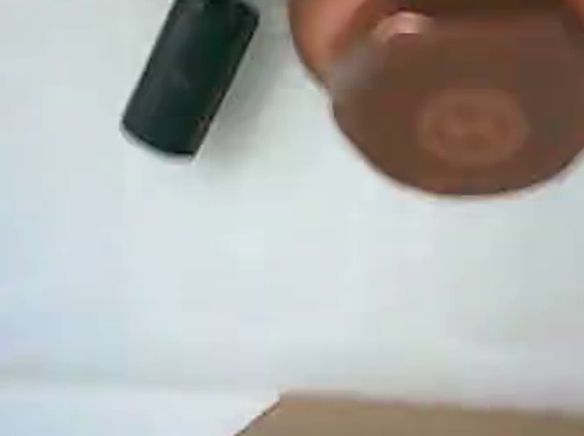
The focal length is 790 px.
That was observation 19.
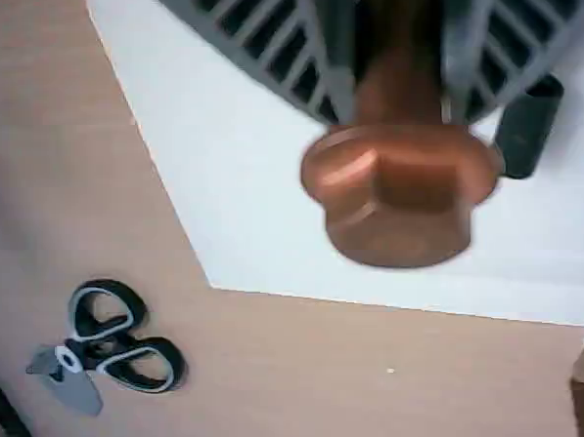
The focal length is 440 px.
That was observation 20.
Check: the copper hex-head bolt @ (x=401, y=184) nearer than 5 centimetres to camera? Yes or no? no
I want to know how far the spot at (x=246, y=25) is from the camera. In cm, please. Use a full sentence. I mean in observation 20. The camera is separated from the spot at (x=246, y=25) by 8.5 centimetres.
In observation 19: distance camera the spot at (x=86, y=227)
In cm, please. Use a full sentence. The picture puts the spot at (x=86, y=227) at a depth of 31.9 centimetres.
